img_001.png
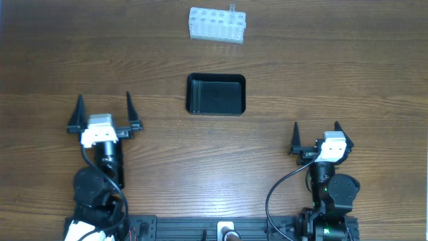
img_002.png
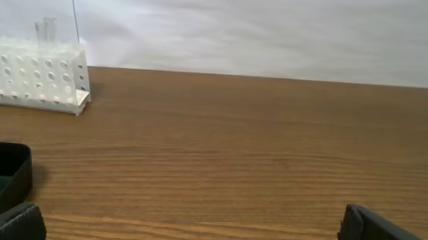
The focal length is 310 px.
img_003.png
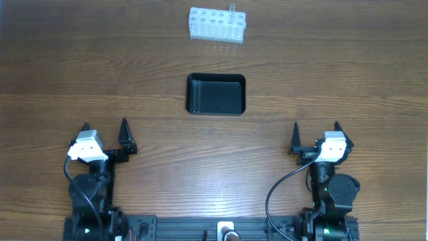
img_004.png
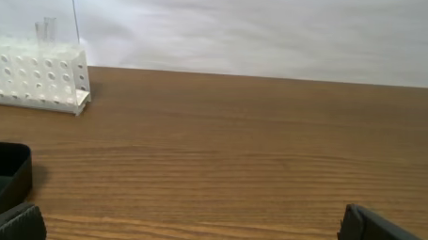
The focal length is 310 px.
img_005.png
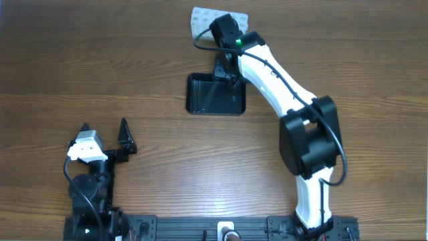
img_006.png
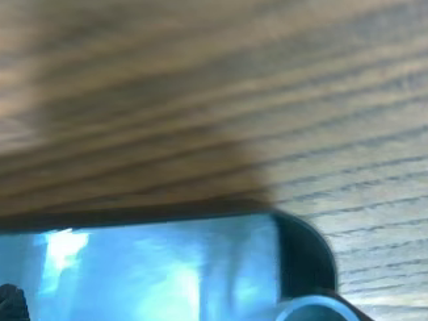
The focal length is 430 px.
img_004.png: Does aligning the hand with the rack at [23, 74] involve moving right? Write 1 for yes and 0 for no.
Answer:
0
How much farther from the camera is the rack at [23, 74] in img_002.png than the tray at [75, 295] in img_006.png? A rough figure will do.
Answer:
26 centimetres
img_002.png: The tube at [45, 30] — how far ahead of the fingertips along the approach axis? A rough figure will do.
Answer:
roughly 38 centimetres
